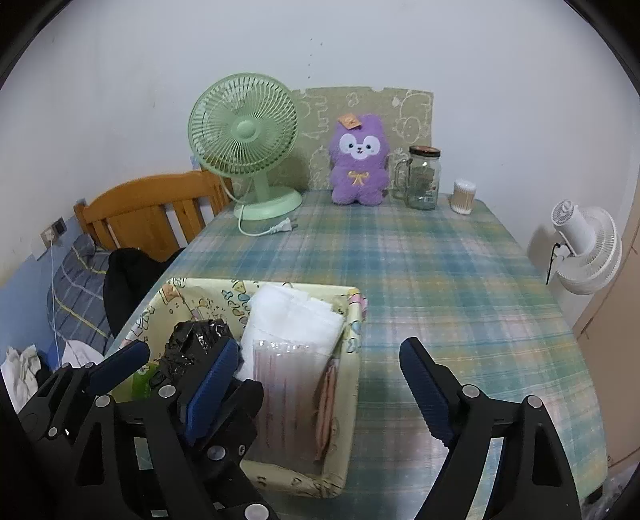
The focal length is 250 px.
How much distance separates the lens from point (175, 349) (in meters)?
0.152

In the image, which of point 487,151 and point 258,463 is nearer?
point 258,463

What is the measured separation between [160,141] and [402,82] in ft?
2.339

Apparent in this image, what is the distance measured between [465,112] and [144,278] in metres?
1.066

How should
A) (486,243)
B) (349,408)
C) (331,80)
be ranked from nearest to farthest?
(349,408) → (486,243) → (331,80)

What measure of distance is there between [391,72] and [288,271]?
1.708 feet

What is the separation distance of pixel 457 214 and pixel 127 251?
98.7 centimetres

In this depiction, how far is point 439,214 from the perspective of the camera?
1.617 feet

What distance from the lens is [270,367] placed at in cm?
17.1

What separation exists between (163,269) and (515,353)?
1.007 metres

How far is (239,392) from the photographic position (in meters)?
0.096

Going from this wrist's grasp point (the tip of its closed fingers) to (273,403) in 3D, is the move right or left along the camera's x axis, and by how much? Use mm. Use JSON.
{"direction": "left", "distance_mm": 34}

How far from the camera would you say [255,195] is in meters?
0.565

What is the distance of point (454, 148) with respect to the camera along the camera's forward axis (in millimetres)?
504

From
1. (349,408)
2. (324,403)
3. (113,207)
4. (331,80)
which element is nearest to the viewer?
(349,408)

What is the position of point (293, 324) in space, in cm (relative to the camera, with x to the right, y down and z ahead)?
(-1.8, 3.5, 17.5)

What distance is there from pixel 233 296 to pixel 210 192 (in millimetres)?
558

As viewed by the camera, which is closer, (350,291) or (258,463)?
(258,463)

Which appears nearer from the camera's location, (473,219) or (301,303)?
(301,303)

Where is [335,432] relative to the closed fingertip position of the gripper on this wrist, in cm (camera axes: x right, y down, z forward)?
(0.8, 4.8, -1.6)

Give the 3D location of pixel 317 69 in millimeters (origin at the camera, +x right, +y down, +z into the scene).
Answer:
(-2, -492, 434)

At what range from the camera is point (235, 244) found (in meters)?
0.460

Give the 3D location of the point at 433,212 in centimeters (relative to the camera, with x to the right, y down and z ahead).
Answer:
(26.1, -14.2, 50.3)

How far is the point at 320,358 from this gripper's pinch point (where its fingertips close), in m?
0.046

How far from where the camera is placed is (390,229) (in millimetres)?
453

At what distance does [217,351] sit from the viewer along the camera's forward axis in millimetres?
95

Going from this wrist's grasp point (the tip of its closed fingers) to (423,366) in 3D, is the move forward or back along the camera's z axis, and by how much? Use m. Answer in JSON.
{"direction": "back", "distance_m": 0.043}
